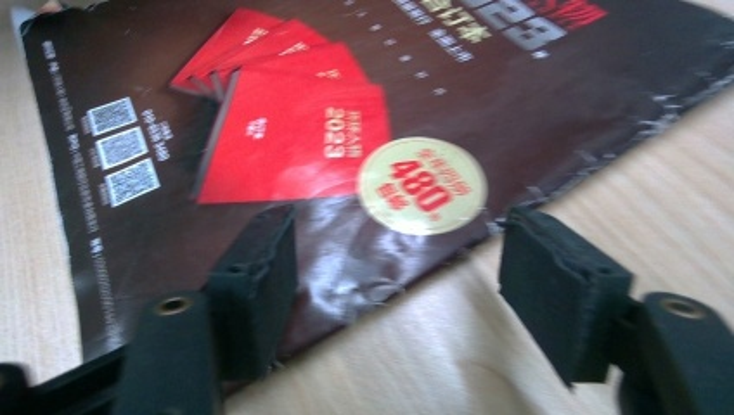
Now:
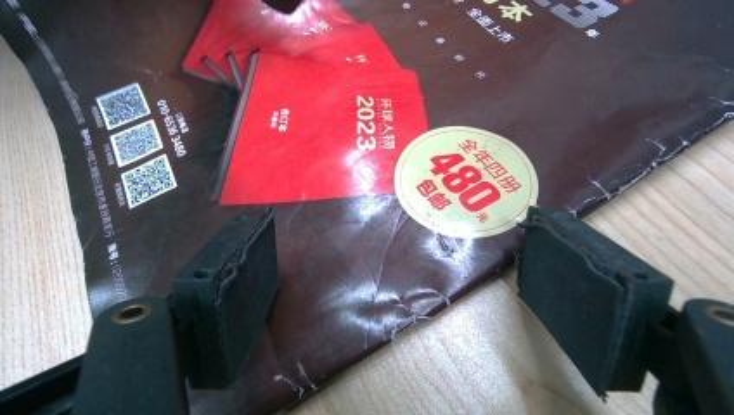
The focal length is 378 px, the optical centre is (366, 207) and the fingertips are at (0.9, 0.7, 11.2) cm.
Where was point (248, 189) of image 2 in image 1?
[225, 190]
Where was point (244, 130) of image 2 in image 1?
[223, 137]
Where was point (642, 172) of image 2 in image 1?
[576, 180]
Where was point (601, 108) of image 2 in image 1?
[543, 122]
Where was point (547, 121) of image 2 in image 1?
[497, 133]
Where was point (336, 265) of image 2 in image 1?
[302, 257]
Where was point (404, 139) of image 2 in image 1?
[369, 147]
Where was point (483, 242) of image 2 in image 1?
[435, 239]
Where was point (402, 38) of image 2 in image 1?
[371, 56]
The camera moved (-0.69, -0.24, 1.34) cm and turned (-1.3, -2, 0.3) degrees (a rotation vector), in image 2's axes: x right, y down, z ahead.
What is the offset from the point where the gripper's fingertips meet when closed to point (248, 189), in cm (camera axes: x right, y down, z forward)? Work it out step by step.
Same point in image 1: (225, 190)
Lens distortion: small
Without the rotation = (225, 190) rotated by (1.3, 2, -0.3) degrees = (240, 182)
Disparity in x = 240 - 248 = -8 px, too small to triangulate
Depth ~ 12.1 cm
Right of the camera = (x - centre x) * depth / focal length = (248 - 366) * 12.1 / 378 = -3.8 cm
Down from the camera = (y - centre y) * depth / focal length = (189 - 207) * 12.1 / 378 = -0.6 cm
From the fingertips = (right, down, depth) - fingertips = (-3.8, -0.6, 12.1) - (0.9, 0.7, 11.2) = (-4.7, -1.3, 0.9) cm
If I closed now, would that point be between the fingertips? maybe
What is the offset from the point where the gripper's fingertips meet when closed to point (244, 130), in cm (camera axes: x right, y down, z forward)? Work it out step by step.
Same point in image 1: (223, 137)
Lens distortion: small
Without the rotation = (223, 137) rotated by (1.3, 2, -0.3) degrees = (237, 130)
Disparity in x = 237 - 244 = -7 px, too small to triangulate
Depth ~ 13.4 cm
Right of the camera = (x - centre x) * depth / focal length = (244 - 366) * 13.4 / 378 = -4.3 cm
Down from the camera = (y - centre y) * depth / focal length = (130 - 207) * 13.4 / 378 = -2.7 cm
From the fingertips = (right, down, depth) - fingertips = (-4.3, -2.7, 13.4) - (0.9, 0.7, 11.2) = (-5.2, -3.4, 2.2) cm
If I closed now, would that point be between the fingertips? no
